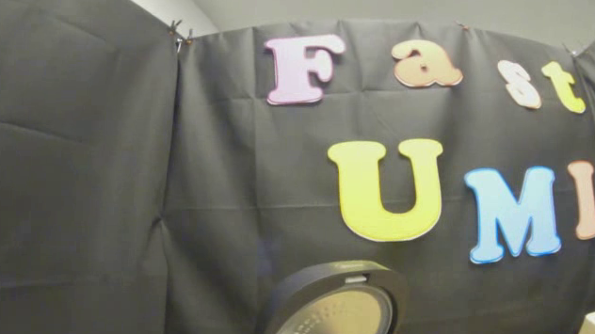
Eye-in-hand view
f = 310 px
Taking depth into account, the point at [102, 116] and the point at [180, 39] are 73.1 cm apart.
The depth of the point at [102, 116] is 77.7 cm.
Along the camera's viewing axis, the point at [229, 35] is 124.9 cm out.
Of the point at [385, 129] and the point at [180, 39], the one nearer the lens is the point at [385, 129].
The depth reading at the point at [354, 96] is 104.3 cm.
